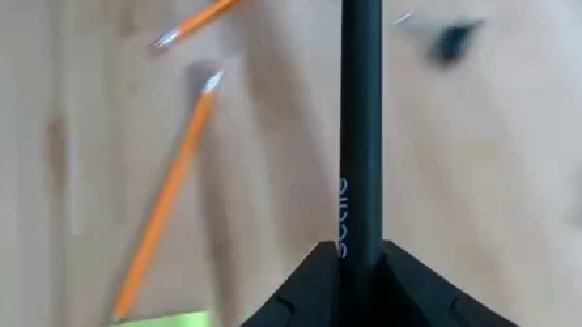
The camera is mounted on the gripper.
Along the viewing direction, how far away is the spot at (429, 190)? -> about 27.8 centimeters
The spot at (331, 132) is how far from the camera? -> about 30.0 centimeters
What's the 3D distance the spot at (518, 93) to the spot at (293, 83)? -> about 16.5 centimeters
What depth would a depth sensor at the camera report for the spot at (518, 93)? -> about 30.3 centimeters
